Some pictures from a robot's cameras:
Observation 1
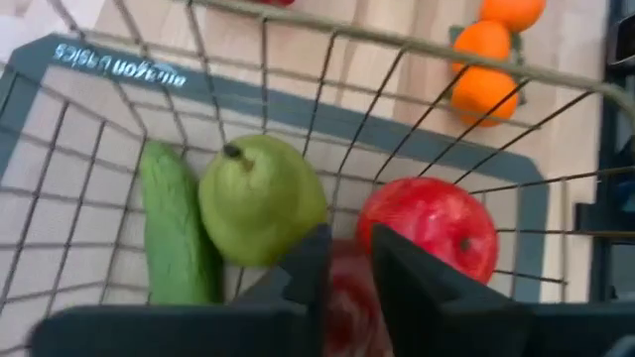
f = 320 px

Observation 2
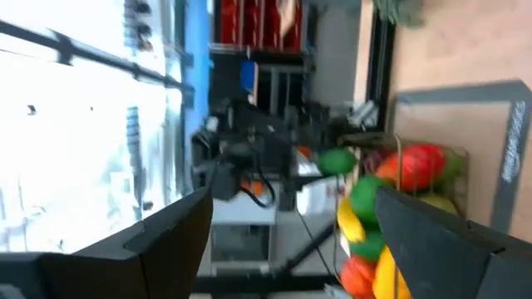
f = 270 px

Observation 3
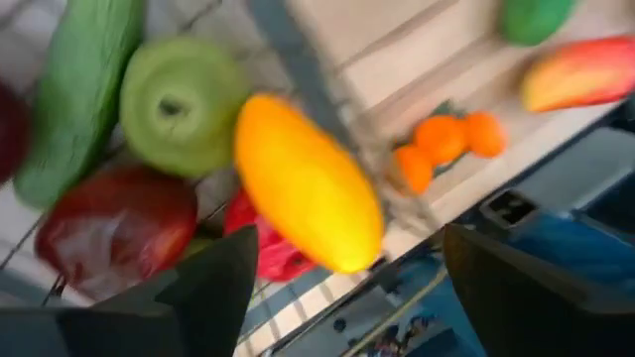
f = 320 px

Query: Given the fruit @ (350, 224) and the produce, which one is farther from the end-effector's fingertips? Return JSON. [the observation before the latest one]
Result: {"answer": "produce"}
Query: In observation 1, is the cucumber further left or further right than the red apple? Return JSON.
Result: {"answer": "left"}
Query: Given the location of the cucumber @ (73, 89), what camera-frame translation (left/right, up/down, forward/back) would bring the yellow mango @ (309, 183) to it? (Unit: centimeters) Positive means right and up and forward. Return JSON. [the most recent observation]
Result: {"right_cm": -12.4, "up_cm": 4.9, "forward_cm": 1.2}
